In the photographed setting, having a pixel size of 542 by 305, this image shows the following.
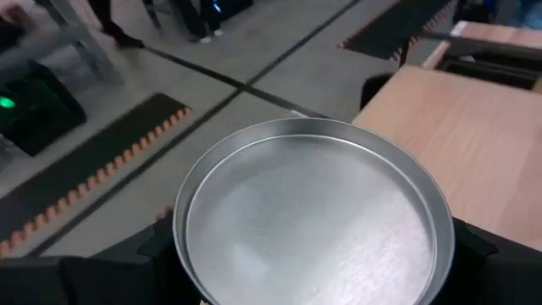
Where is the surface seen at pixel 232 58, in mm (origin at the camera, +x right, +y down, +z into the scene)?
(-362, -856, 2408)

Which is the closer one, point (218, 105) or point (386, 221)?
point (386, 221)

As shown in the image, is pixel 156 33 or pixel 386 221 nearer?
pixel 386 221

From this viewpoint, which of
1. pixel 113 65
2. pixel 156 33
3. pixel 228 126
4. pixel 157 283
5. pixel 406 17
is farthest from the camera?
pixel 156 33

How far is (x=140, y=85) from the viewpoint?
2.372 m

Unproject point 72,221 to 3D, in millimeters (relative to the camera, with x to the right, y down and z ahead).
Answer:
(-1116, 367, 1505)

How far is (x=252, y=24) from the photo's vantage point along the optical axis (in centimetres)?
277.2

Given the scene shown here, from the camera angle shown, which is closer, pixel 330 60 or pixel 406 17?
pixel 330 60

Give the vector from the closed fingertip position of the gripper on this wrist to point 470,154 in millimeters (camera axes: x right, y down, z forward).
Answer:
(123, -20, 74)

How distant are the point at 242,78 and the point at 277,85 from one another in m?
0.321

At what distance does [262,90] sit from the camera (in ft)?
6.568

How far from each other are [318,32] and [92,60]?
2.111 m

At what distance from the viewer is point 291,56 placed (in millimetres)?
2235

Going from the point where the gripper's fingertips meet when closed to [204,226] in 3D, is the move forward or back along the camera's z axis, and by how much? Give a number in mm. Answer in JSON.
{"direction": "back", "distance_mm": 27}

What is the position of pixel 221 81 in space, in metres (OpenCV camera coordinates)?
(-0.414, -0.584, 2.176)

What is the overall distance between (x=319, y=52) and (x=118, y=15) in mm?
2574

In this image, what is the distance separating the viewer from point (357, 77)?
1.898m

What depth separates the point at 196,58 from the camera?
2.535 meters

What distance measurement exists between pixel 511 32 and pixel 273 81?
1643mm

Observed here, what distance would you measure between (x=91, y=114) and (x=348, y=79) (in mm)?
2038

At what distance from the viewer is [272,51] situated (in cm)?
234.6

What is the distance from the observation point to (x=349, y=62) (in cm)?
203.0

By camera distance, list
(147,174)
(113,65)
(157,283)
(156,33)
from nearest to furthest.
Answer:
(157,283), (147,174), (113,65), (156,33)

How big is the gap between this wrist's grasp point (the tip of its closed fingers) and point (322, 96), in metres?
1.800

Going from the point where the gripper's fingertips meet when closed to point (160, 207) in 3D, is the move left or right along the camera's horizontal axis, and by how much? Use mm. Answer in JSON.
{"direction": "left", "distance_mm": 612}

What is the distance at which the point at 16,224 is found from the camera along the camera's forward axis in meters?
1.563

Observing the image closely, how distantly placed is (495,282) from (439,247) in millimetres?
16
